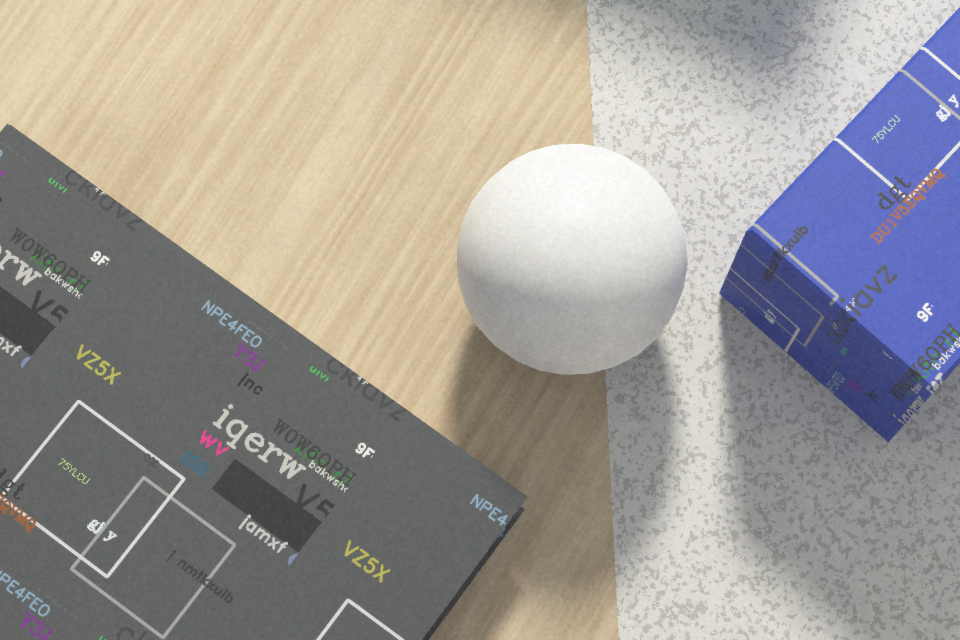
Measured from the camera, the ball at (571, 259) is thirty-nine centimetres away.
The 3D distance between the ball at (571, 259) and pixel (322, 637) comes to eight centimetres.
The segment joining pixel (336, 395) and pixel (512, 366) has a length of four centimetres.
